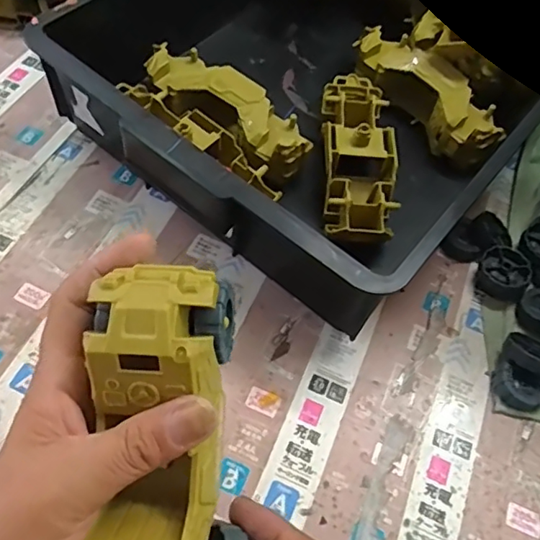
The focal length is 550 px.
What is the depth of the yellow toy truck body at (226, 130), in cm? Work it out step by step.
Edges: (146, 61), (300, 168)
True size ≈ 16.2 cm
Size in the image = √((300 - 146)² + (168 - 61)²) = 188 px
Distance from the camera = focal length × true size / size in the image = 550 × 16.2 / 188 = 47.4 cm
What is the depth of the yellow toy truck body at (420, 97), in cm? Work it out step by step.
Edges: (364, 30), (489, 155)
True size ≈ 16.9 cm
Size in the image = √((489 - 364)² + (155 - 30)²) = 177 px
Distance from the camera = focal length × true size / size in the image = 550 × 16.9 / 177 = 52.5 cm
